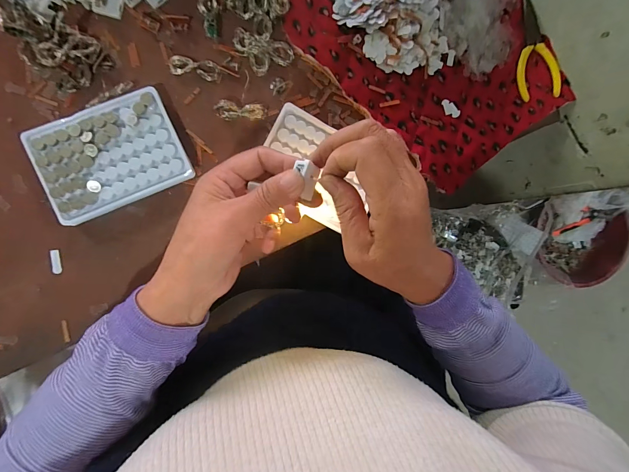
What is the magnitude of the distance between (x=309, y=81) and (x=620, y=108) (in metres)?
0.337

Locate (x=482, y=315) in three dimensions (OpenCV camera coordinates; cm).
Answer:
(14.1, 6.7, 26.0)

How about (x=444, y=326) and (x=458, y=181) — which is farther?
(x=458, y=181)

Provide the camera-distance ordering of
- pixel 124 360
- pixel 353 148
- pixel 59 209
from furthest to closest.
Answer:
1. pixel 59 209
2. pixel 124 360
3. pixel 353 148

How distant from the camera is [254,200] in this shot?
0.729 feet

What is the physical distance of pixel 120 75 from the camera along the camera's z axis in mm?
314

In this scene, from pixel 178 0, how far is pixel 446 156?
1.079 feet

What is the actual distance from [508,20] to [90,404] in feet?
1.846

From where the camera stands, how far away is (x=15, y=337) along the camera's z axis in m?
0.308

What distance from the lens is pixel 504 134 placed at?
14.34 inches

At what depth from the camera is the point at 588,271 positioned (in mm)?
1212

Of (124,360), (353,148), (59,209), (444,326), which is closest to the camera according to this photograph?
(353,148)

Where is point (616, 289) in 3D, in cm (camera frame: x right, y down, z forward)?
(130.4, 23.3, 133.7)

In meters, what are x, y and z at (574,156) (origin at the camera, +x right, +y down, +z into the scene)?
(0.336, -0.103, 0.401)

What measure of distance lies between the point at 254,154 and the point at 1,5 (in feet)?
0.963

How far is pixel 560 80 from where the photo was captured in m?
0.361

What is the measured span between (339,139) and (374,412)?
19.4 centimetres

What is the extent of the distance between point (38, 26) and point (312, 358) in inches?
15.90

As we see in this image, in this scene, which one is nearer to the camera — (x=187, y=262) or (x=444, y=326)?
(x=187, y=262)

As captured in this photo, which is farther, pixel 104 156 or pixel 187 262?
pixel 104 156

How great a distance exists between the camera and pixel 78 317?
1.023 feet

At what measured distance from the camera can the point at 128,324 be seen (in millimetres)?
229

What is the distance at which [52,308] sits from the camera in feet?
1.009
